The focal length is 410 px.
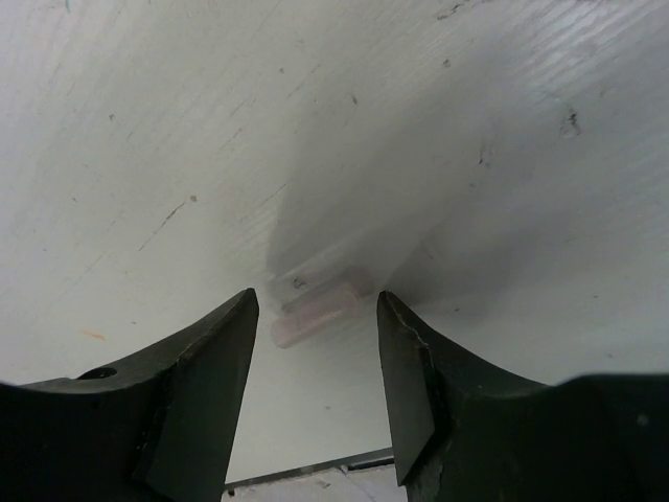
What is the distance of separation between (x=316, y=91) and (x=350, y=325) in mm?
88

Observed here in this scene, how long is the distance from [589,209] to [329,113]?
0.07 meters

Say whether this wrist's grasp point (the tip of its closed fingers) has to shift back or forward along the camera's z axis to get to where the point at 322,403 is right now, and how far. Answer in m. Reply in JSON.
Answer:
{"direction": "forward", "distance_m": 0.048}

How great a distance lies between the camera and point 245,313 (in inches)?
5.10

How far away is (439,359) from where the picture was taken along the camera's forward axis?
0.284 feet

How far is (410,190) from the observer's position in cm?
11.9

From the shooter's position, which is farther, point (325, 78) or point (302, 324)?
point (302, 324)

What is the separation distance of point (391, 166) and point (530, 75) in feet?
0.13

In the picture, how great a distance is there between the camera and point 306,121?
0.373 ft

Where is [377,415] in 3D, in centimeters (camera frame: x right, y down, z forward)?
(2.0, 7.5, 19.3)

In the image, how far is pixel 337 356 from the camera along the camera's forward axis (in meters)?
0.17

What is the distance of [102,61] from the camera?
0.12 m

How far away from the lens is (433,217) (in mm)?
122

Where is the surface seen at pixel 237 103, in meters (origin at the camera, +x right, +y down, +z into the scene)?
(-0.027, -0.043, 0.115)

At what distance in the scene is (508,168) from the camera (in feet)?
0.36

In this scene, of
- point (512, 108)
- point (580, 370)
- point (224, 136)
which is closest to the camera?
point (512, 108)

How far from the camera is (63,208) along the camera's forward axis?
15.8cm

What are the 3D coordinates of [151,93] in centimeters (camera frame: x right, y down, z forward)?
(-5.4, -4.8, 12.0)

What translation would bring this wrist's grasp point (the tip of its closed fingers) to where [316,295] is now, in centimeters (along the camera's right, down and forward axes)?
(-0.1, -0.2, 0.5)

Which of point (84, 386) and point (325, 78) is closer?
point (84, 386)

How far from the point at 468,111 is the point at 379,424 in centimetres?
15.1

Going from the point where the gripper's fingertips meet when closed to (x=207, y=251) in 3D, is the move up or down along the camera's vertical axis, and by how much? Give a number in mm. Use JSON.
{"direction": "up", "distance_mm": 19}

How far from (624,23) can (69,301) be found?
0.23 metres

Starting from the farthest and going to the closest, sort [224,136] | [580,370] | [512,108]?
1. [580,370]
2. [224,136]
3. [512,108]

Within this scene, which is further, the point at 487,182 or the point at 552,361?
the point at 552,361

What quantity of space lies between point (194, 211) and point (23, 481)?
10.9 centimetres

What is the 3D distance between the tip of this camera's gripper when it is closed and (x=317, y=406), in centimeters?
7.7
